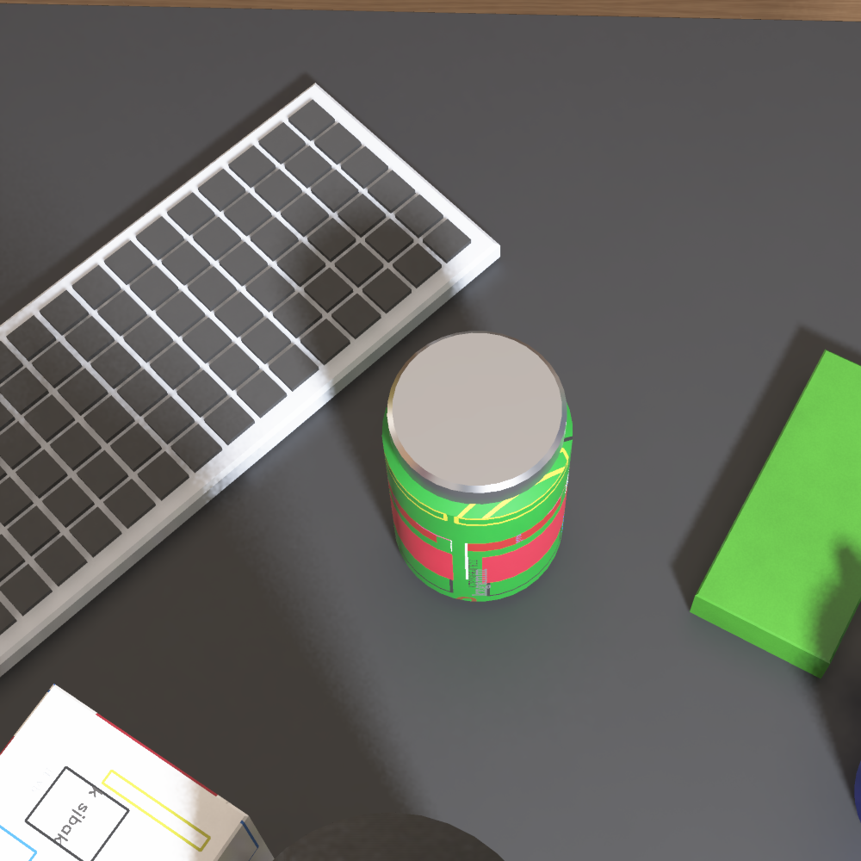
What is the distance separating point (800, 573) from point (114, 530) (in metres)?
0.29

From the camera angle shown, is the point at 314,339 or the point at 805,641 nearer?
the point at 805,641

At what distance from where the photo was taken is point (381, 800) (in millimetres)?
688

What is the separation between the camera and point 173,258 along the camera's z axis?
780mm

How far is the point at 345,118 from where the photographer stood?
0.81 m

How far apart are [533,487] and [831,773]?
0.593 ft

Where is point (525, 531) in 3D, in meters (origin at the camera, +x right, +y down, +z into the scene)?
(0.037, 0.040, 0.657)

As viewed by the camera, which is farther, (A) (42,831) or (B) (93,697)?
(B) (93,697)

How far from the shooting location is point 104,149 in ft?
2.72

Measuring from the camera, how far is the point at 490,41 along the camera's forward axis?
849 mm

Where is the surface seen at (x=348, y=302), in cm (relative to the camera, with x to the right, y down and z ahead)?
(-3.8, -5.8, 76.8)

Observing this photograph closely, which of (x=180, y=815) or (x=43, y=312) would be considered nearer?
(x=180, y=815)

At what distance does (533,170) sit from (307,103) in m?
0.11

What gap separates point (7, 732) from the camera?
0.70 meters

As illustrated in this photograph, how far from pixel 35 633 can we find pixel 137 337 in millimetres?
142

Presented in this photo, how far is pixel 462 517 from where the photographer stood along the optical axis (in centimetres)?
63.2

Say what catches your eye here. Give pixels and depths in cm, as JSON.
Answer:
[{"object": "jar", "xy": [478, 464], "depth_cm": 61.9}]

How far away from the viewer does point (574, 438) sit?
75.4 cm
